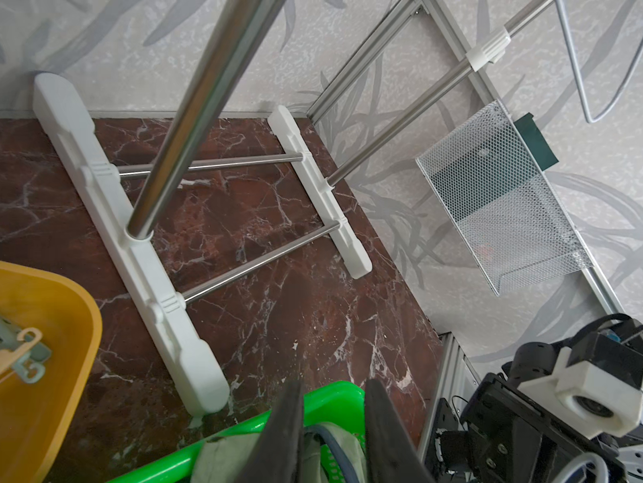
Estimate the distance from the camera to the surface at (638, 232). Report lengths in inches. Number only.
Answer: 20.1
Find the difference in distance from the camera, the surface at (372, 304) versus the surface at (54, 408). Report lengths in inches. Number only.
Answer: 14.9
Find the distance between the surface at (400, 287) and the camera. Report lengths in inches. Number only.
Answer: 27.9
Estimate the camera's range to the surface at (635, 85). Report lengths in inches. Number only.
Answer: 17.8
